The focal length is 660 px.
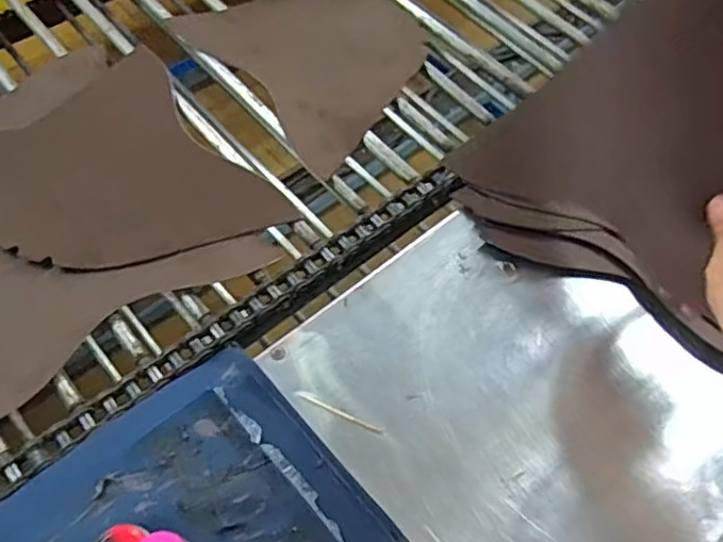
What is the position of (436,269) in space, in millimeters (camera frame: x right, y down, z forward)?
(60, -1, 546)

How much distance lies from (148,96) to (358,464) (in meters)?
0.40

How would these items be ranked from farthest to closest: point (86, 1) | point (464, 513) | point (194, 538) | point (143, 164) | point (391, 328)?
point (86, 1) → point (143, 164) → point (391, 328) → point (464, 513) → point (194, 538)

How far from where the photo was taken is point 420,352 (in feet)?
1.65

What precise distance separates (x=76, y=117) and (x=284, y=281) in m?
0.25

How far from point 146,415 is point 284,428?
0.10 metres

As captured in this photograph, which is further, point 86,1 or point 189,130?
point 86,1

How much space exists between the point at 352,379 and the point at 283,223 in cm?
15.6

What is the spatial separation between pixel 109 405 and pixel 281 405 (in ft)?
0.42

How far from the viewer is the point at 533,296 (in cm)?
53.9

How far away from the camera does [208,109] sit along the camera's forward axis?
0.62 m

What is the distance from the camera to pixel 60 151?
0.57 m

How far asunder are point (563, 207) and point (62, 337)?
0.41 m

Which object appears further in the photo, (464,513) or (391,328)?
(391,328)

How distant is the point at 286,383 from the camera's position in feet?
1.56

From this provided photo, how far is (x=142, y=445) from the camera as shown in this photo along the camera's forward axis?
435 millimetres

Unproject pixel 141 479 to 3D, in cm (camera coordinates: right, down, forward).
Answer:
(-14.4, 13.6, 42.1)

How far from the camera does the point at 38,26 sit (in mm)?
650

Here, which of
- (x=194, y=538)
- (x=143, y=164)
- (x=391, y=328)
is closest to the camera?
(x=194, y=538)

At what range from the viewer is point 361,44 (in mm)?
673

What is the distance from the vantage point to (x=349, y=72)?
651mm

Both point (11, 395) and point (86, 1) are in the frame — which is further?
point (86, 1)

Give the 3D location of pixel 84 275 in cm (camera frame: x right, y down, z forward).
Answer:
(-22.1, 0.4, 51.3)
